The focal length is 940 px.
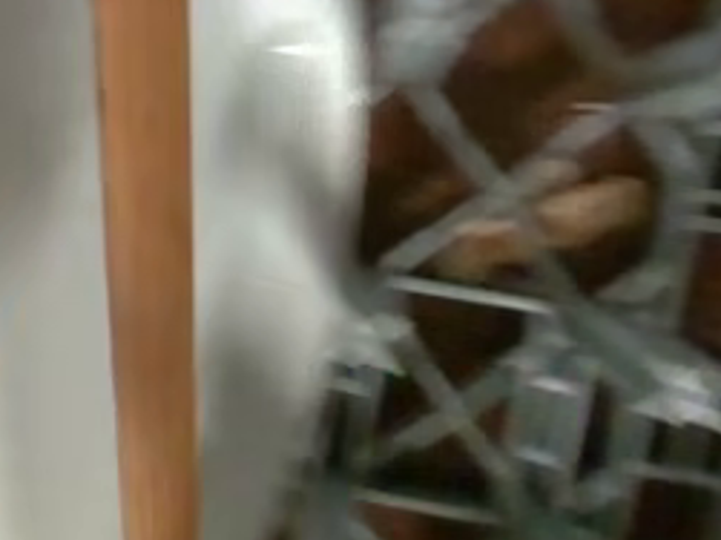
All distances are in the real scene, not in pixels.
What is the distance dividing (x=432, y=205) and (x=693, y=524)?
104 mm

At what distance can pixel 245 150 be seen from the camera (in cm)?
21.5

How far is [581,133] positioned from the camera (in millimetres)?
235

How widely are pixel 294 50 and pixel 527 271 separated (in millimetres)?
78

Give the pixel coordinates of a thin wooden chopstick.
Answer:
(145, 245)

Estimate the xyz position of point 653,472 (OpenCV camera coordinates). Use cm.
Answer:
(7.2, 5.1, 24.4)

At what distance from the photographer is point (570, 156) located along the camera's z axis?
236 millimetres

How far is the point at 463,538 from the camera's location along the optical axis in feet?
0.81

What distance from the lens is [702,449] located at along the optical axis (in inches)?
9.53

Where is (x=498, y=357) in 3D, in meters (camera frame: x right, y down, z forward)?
(0.034, 0.022, 0.242)

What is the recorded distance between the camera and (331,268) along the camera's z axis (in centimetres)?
23.4

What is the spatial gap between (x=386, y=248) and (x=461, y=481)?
0.06 m

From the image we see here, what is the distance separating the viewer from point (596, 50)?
23.3cm

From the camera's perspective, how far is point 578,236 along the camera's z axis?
9.38 inches

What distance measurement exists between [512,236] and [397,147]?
0.116 feet
